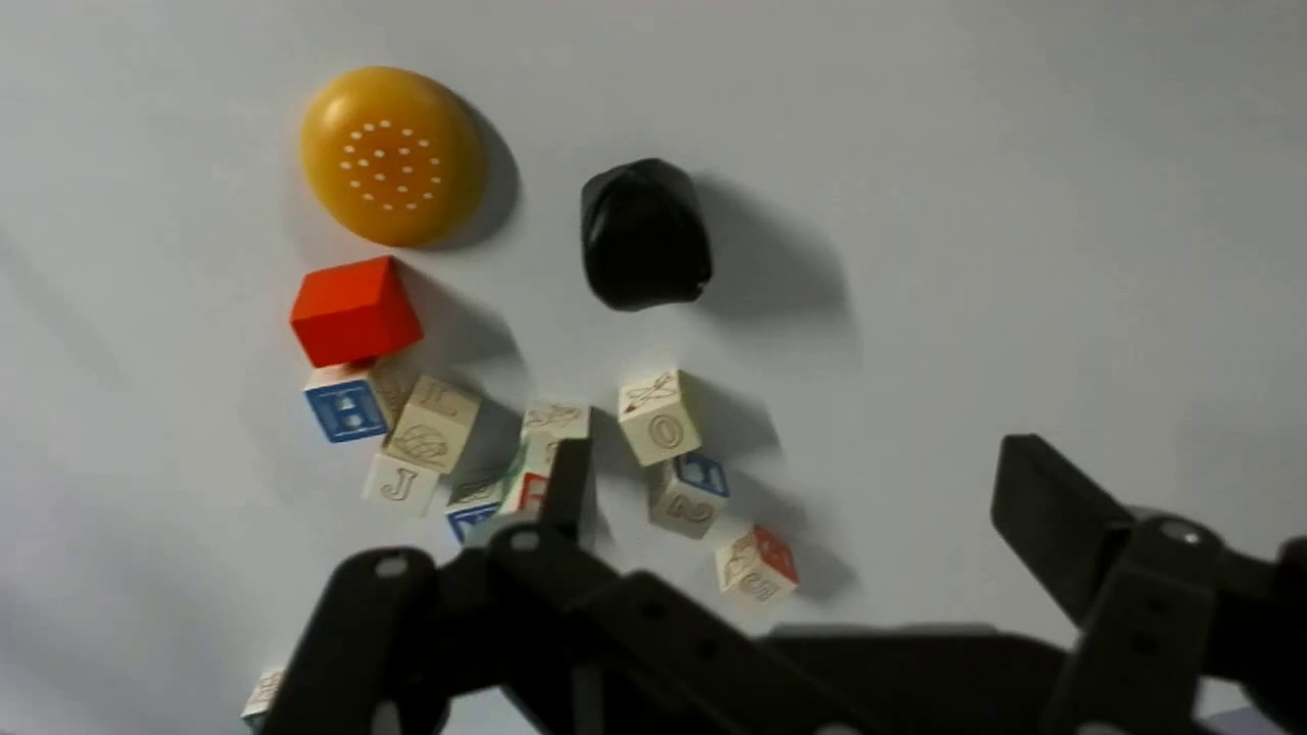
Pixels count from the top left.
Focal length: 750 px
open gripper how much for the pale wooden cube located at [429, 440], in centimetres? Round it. ~3 centimetres
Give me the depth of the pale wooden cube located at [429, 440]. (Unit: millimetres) ~338 millimetres
